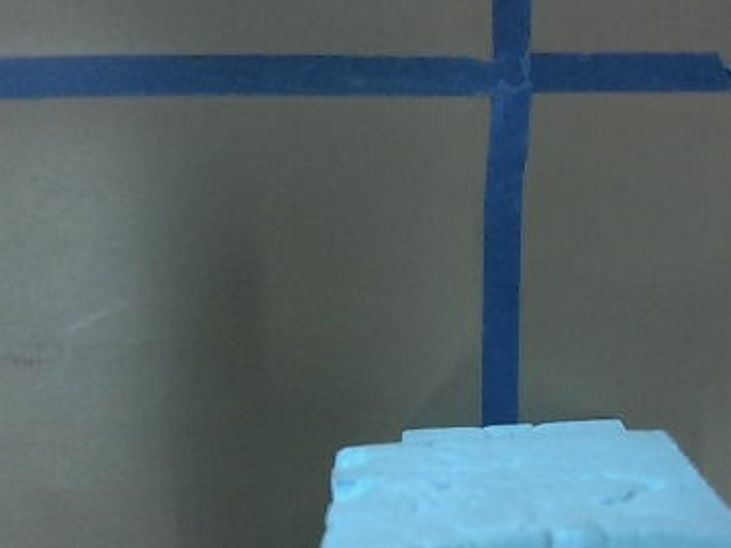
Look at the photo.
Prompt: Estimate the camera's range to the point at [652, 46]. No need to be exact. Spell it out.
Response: Twenty-four centimetres

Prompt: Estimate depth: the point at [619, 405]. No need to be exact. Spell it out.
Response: Twenty-five centimetres

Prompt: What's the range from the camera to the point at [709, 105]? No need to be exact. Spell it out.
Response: Twenty-four centimetres

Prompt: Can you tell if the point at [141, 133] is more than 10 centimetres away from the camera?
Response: Yes

